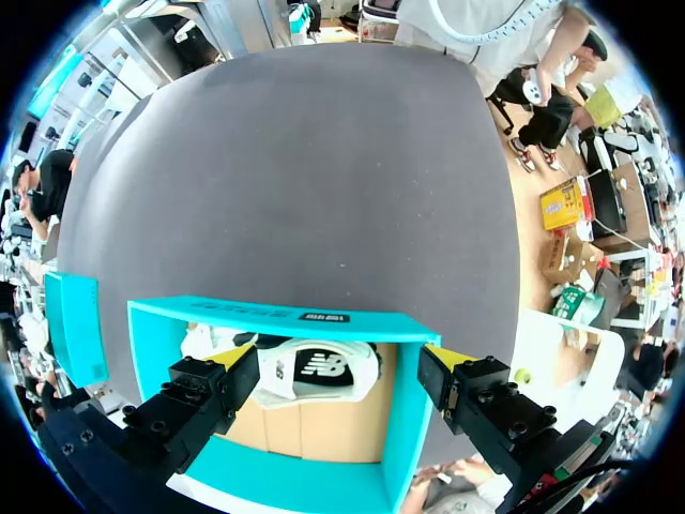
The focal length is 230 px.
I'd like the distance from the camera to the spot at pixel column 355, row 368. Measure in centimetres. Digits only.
21.7

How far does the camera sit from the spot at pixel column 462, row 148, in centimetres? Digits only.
34.1

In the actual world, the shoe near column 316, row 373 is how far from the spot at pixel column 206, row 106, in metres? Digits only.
0.598

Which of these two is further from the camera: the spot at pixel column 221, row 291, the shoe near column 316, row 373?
spot at pixel column 221, row 291

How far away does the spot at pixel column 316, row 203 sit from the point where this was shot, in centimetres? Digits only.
33.9

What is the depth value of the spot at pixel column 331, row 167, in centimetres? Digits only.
34.4

